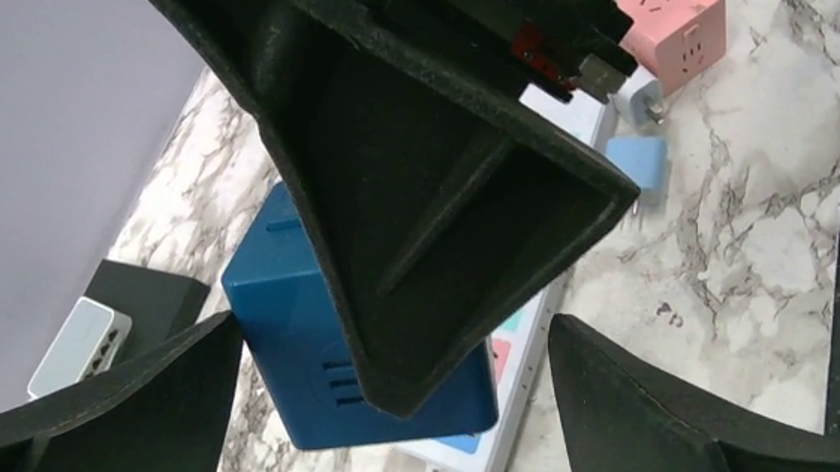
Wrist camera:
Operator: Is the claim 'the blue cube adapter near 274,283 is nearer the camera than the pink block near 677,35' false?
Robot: no
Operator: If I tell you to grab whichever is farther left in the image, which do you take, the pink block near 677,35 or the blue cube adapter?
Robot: the blue cube adapter
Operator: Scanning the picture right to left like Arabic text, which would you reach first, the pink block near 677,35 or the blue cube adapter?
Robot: the pink block
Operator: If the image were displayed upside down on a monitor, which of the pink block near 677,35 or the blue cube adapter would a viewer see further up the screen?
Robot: the blue cube adapter
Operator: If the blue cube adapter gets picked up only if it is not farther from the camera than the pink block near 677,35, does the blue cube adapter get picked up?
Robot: yes
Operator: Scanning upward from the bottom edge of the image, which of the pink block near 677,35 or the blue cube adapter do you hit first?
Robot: the blue cube adapter
